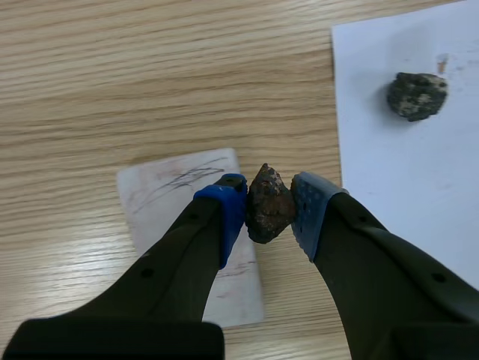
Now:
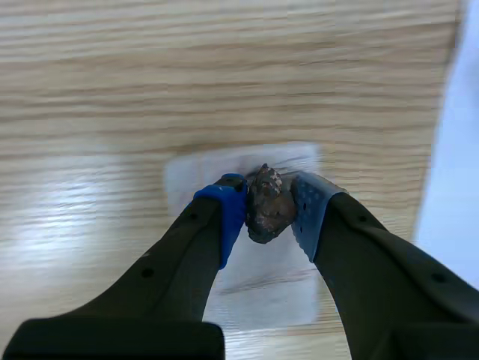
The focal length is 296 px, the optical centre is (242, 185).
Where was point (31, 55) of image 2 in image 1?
[21, 97]
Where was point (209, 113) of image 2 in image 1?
[150, 132]
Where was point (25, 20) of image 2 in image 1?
[19, 73]
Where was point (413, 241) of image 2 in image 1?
hidden
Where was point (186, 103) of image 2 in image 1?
[133, 125]
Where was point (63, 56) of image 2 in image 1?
[44, 96]
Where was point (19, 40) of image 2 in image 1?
[14, 87]
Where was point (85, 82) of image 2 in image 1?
[59, 113]
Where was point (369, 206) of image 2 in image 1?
hidden
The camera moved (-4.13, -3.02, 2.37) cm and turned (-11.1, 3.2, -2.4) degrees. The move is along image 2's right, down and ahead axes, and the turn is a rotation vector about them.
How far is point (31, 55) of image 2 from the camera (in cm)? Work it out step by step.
Same point in image 1: (21, 97)
Lens distortion: small
Corrected for the turn = (21, 97) rotated by (11.1, -3.2, 2.4) degrees = (-22, 12)
Shift in x = -22 − 31 = -53 px
Pixels from centre = -22 − 242 = -264 px
Depth = (focal length × move right − pixels from centre × move ahead) / shift = (296 × (-4.13) − (-264) × 2.37) / (-53) = (-1222.48 − (-625.68)) / (-53) = -596.8 / (-53) = 11.3 cm
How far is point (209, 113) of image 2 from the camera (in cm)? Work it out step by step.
Same point in image 1: (150, 132)
Lens distortion: small
Corrected for the turn = (150, 132) rotated by (11.1, -3.2, 2.4) degrees = (129, 64)
Shift in x = 129 − 209 = -80 px
Pixels from centre = 129 − 242 = -113 px
Depth = (focal length × move right − pixels from centre × move ahead) / shift = (296 × (-4.13) − (-113) × 2.37) / (-80) = (-1222.48 − (-267.81)) / (-80) = -954.67 / (-80) = 11.9 cm
